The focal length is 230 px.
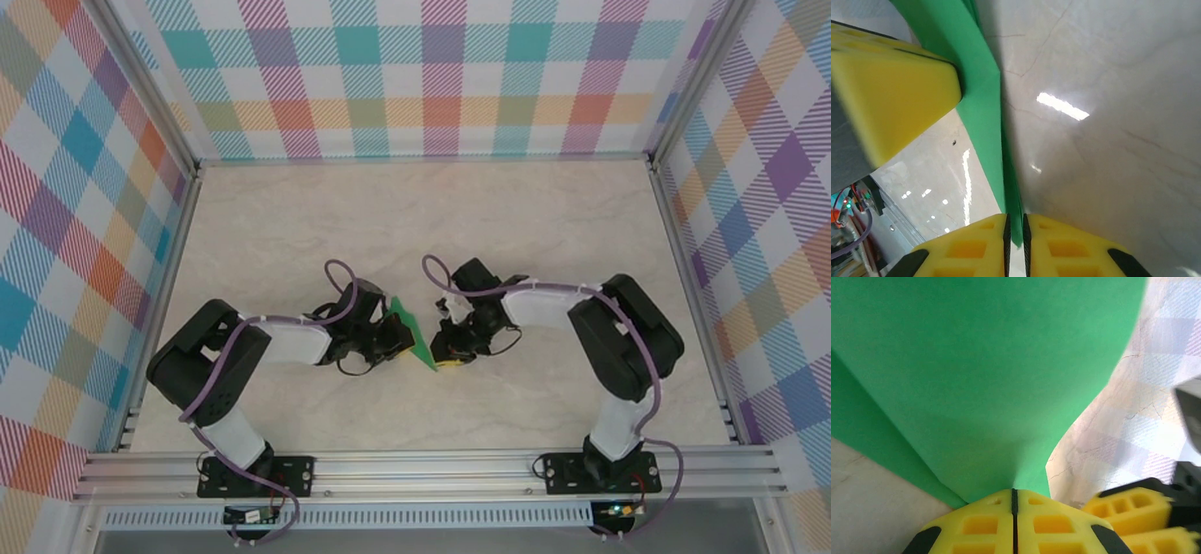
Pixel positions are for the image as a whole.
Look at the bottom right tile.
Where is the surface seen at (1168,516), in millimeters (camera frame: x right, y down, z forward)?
(82, 52, 118)

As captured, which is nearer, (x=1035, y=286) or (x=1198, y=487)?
(x=1035, y=286)

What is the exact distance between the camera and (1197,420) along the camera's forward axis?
11.0 cm

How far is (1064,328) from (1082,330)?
1.3cm

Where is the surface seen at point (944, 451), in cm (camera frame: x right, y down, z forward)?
(-2.0, 1.0, 6.7)

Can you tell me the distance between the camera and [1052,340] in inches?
3.41

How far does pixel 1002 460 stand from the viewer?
0.277ft

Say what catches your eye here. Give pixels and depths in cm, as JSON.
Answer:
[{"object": "paper", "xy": [975, 364], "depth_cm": 6.6}]

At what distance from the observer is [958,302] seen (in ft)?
0.190

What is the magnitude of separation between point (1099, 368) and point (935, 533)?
0.105 meters

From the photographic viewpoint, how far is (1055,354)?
90 mm

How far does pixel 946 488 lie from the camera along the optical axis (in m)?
0.071

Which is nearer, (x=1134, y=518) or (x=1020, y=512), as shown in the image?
(x=1020, y=512)

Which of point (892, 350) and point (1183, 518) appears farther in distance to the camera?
point (1183, 518)

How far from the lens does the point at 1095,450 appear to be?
0.147 metres

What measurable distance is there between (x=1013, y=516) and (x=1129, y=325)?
121 mm

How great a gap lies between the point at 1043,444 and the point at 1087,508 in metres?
0.067

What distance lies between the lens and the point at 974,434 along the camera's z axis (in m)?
0.072
